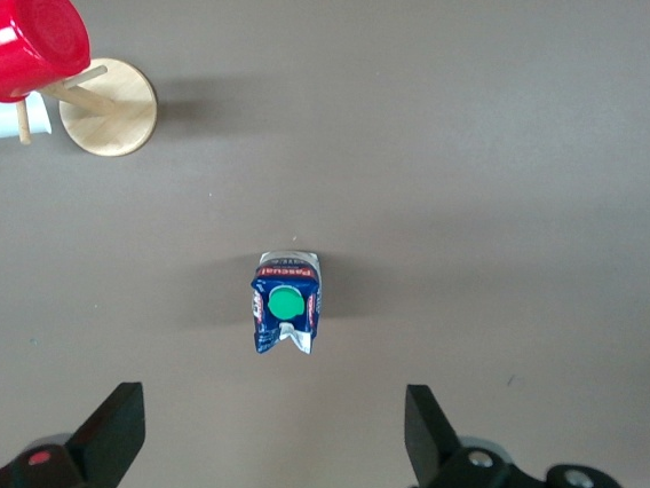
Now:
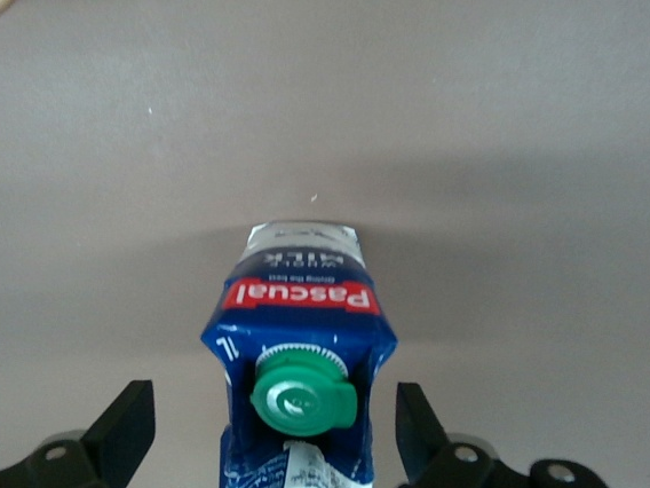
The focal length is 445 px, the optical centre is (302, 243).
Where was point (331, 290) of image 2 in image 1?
[296, 270]
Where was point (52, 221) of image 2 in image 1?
[155, 252]
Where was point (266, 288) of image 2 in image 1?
[272, 269]
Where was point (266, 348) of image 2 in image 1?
[273, 288]
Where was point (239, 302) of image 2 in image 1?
[263, 274]
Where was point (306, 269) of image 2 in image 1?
[287, 264]
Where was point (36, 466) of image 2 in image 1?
on the gripper
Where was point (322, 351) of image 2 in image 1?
[292, 288]
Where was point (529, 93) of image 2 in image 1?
[402, 184]
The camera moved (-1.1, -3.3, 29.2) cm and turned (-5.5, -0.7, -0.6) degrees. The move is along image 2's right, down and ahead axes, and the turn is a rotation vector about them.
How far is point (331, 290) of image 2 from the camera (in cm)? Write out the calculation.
Same point in image 1: (296, 270)
Lens distortion: small
With the camera's turn undone = (296, 270) rotated by (5.5, 0.7, 0.6) degrees = (301, 227)
Shift in y = 227 - 290 = -63 px
Pixels from centre = 227 - 243 = -16 px
Depth = (focal length * move down - pixels from centre * move ahead) / shift = (445 * (-3.3) - (-16) * 29.2) / (-63) = (-1468.5 - (-467.2)) / (-63) = -1001.3 / (-63) = 15.9 cm
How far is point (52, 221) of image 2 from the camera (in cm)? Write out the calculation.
Same point in image 1: (155, 252)
Lens distortion: small
With the camera's turn undone = (155, 252) rotated by (5.5, 0.7, 0.6) degrees = (161, 208)
Shift in x = 161 - 52 = 109 px
Pixels from centre = 161 - 302 = -141 px
Depth = (focal length * move right - pixels from centre * move ahead) / shift = (445 * (-1.1) - (-141) * 29.2) / 109 = (-489.5 - (-4117.2)) / 109 = 3627.7 / 109 = 33.3 cm
